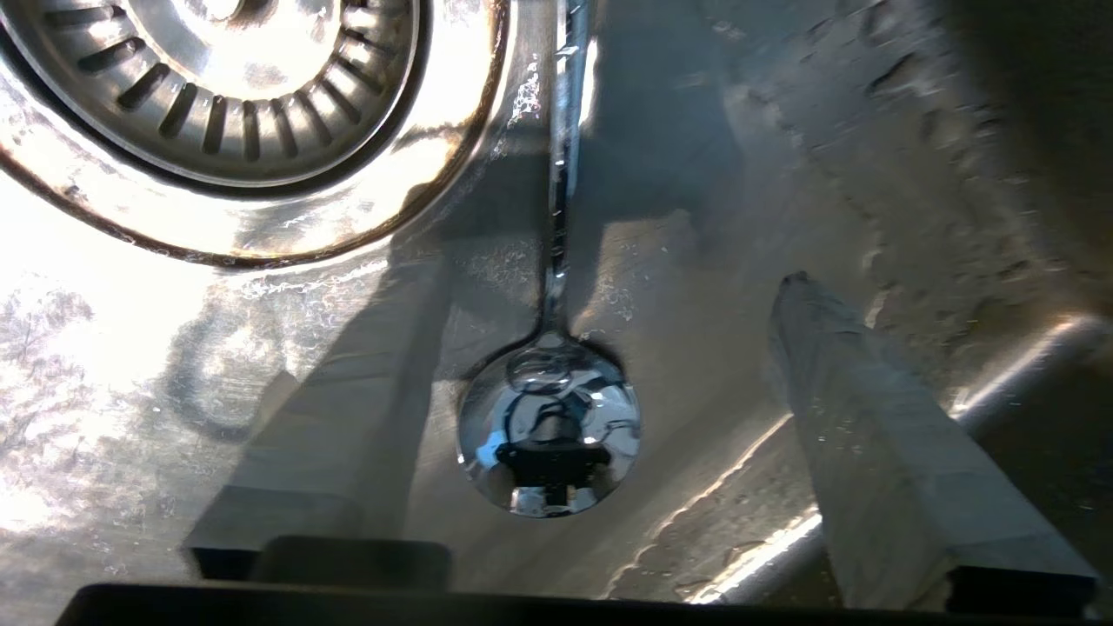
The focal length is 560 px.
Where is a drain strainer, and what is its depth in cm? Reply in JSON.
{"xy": [241, 89], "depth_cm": 12.9}
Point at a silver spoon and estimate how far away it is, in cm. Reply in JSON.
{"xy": [550, 420], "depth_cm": 16.2}
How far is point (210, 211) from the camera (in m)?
0.134
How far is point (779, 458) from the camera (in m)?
0.195
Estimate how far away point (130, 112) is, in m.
0.125
